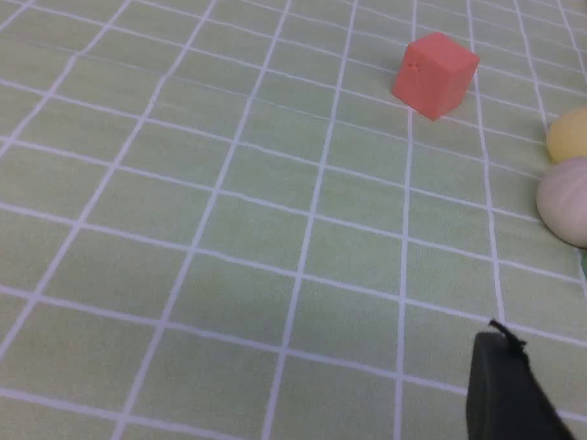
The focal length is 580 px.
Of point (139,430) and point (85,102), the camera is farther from point (85,102).
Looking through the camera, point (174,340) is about 22.6 centimeters away.
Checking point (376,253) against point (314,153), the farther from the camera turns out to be point (314,153).
